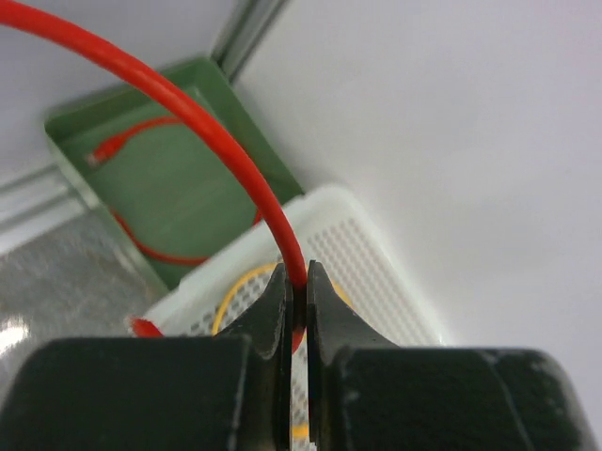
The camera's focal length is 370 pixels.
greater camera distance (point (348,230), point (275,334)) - Point (348,230).
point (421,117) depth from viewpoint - 30.4 cm.
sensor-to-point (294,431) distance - 8.6 cm.
